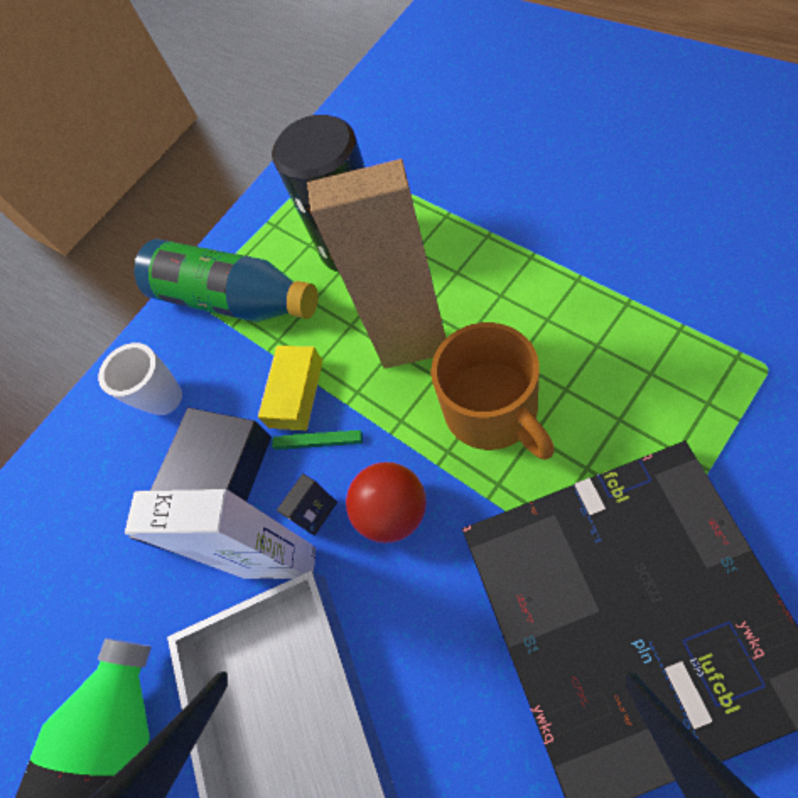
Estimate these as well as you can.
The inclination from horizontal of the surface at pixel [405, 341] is 90 deg.
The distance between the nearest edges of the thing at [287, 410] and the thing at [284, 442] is 4 millimeters.
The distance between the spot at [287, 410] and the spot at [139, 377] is 144 millimeters.
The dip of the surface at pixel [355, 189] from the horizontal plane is 1 deg.
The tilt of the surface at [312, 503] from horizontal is 90 deg.
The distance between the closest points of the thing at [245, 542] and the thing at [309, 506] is 8 millimeters.
